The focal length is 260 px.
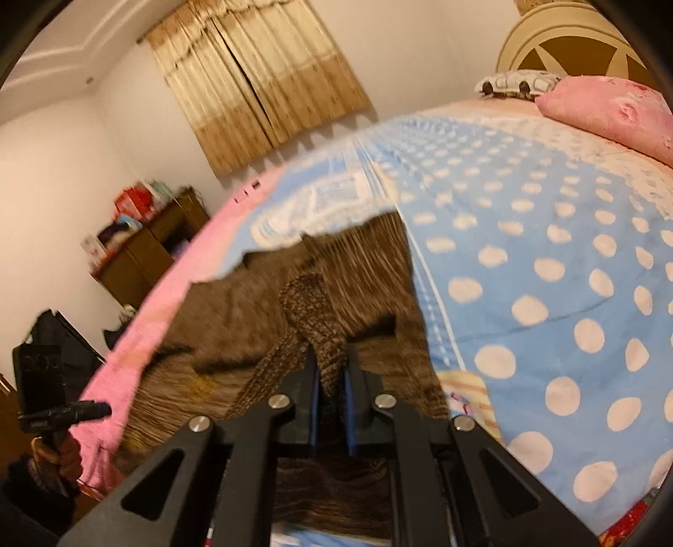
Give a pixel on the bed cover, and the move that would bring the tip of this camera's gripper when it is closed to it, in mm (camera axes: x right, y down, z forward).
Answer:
(547, 274), offset (190, -49, 35)

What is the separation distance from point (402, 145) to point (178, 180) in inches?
92.26

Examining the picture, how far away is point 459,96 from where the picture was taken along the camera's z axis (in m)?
1.552

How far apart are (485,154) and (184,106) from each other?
2429mm

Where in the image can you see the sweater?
(311,320)

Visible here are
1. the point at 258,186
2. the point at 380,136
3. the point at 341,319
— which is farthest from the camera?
the point at 258,186

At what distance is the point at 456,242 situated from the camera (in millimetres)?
249

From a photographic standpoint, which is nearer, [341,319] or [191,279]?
[341,319]

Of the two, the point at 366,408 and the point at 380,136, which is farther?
the point at 380,136

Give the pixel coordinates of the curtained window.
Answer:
(261, 84)

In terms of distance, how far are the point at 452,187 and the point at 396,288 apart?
233 mm

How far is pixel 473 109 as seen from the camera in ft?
2.430

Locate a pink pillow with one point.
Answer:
(606, 114)

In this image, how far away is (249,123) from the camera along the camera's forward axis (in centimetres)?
178.5

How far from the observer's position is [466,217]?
10.74 inches

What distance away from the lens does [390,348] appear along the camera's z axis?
0.629 ft

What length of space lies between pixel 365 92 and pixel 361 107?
14.8 centimetres

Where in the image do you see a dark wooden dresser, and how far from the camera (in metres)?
(143, 253), 1.463 metres

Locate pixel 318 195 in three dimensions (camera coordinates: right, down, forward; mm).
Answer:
(-19, -211, 565)

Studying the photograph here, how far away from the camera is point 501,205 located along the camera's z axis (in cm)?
25.8

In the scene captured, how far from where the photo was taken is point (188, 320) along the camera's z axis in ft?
1.192

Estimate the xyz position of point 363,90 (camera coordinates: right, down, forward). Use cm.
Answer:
(29.7, -161.7, 165.3)
